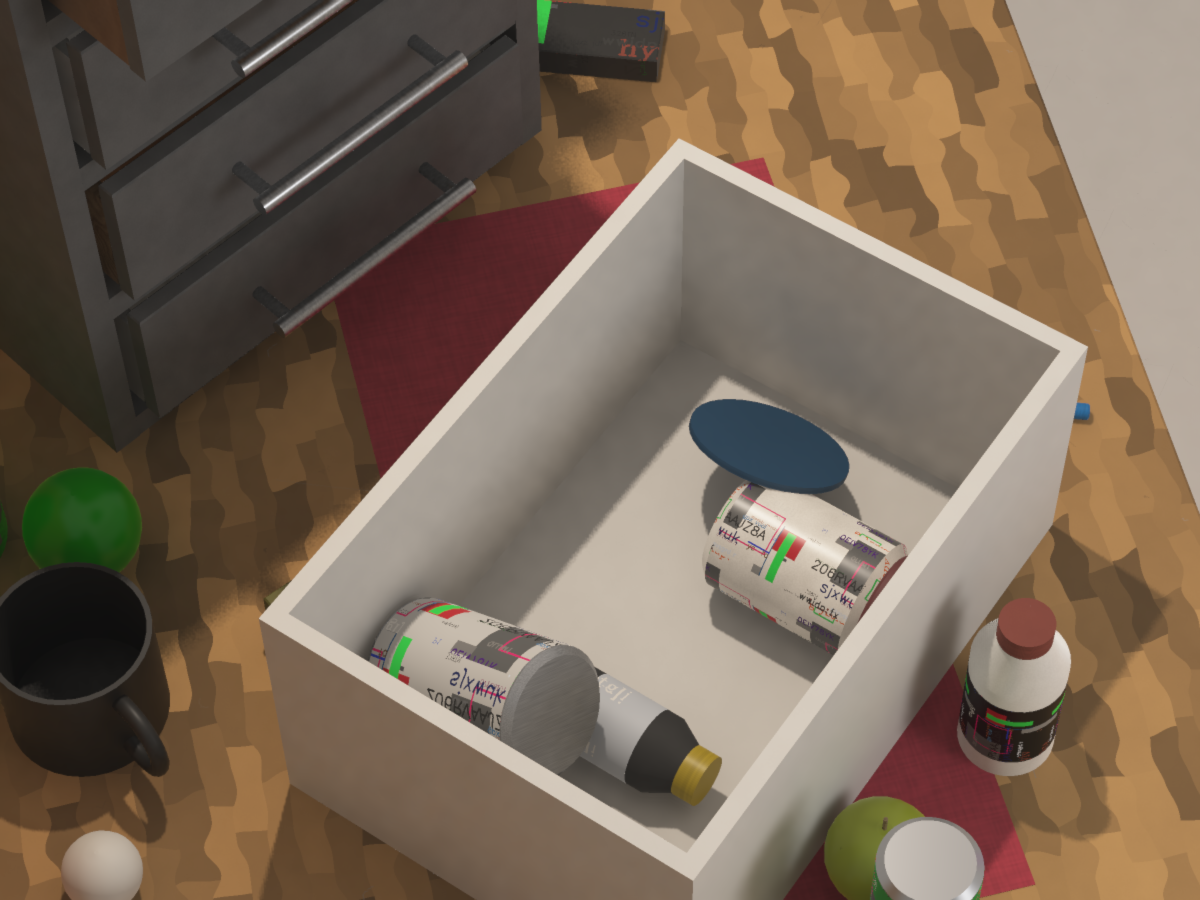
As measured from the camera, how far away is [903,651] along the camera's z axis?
5.259 ft

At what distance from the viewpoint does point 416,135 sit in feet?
5.971

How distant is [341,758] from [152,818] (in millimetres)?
129

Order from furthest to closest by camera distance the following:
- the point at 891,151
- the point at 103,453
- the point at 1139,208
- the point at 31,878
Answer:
the point at 1139,208 > the point at 891,151 > the point at 103,453 > the point at 31,878

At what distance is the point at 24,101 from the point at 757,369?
481 millimetres

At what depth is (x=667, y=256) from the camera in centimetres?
176.2

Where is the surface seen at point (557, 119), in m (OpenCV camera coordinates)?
(-0.027, -0.209, 1.953)

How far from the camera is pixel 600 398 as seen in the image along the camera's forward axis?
1778mm

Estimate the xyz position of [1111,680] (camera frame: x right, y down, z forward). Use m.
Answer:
(0.284, 0.128, 1.713)

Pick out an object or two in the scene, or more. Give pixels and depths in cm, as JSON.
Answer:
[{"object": "mug", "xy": [78, 656], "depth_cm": 172.4}, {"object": "coaster", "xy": [769, 446], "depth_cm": 173.4}]

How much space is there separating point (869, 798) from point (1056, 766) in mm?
124

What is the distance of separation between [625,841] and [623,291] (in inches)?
14.88

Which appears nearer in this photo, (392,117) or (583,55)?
(392,117)

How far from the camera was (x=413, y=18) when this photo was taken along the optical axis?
1.743 metres

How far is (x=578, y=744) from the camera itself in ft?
5.324

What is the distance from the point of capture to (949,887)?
4.896ft

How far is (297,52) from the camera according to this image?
1691 mm
